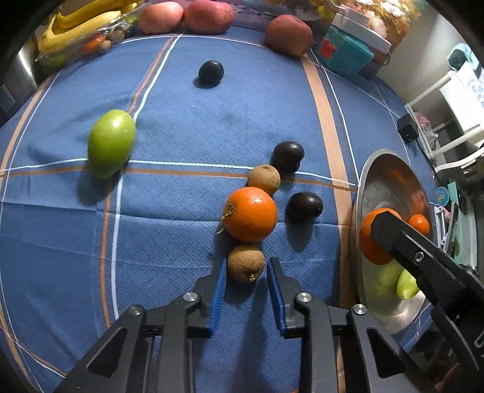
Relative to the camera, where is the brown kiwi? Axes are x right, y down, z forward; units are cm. 0.1, 3.1, 11.1
